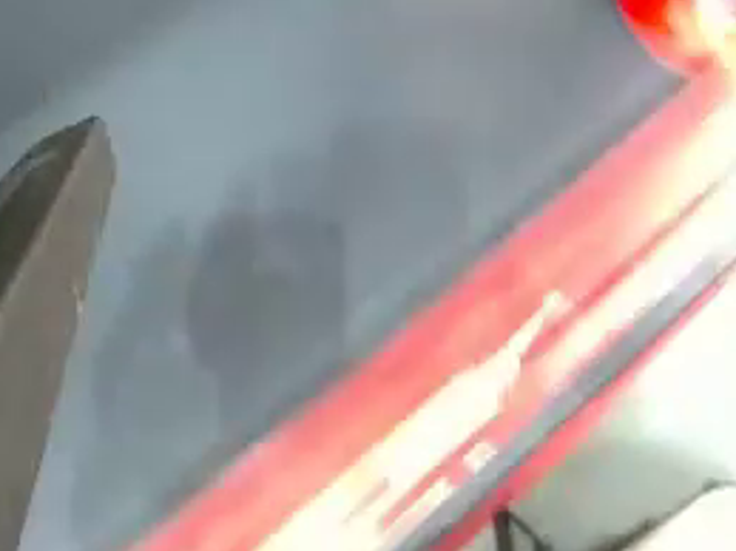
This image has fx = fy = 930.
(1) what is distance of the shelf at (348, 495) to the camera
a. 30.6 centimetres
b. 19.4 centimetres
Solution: a
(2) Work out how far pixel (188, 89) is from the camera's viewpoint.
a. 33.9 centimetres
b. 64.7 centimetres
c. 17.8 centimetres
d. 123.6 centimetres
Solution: a
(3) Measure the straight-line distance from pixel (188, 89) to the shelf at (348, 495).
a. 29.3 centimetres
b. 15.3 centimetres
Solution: b
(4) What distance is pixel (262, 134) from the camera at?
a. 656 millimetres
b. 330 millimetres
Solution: b
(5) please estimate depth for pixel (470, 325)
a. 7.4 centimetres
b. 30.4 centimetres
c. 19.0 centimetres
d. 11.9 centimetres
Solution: b
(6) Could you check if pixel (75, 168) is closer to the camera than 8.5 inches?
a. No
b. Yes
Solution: b
